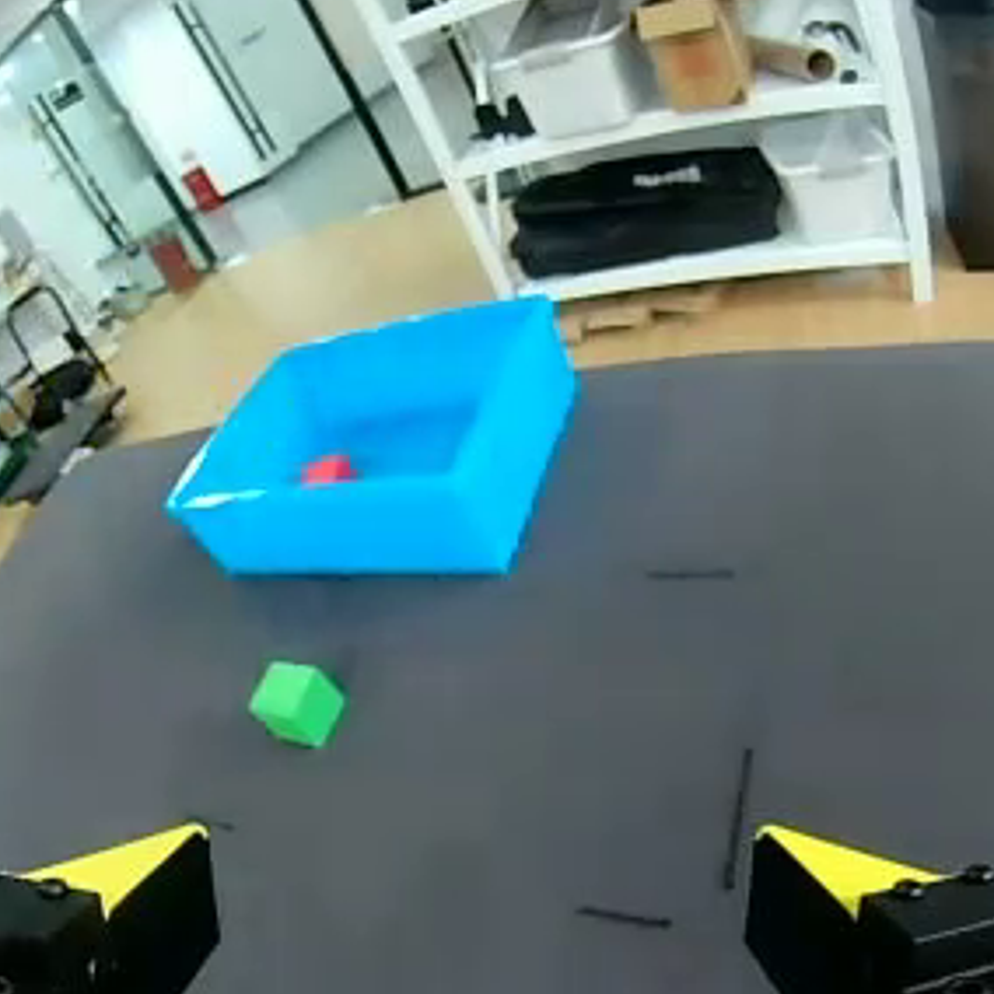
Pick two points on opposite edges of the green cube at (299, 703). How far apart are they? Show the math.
Actual span ≈ 4.7 cm
Edges: (256, 682), (337, 723)
Apparent span = √((337 - 256)² + (723 - 682)²) = 91 px
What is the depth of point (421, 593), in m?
0.407
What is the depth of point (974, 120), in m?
1.208
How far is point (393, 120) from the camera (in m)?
3.161
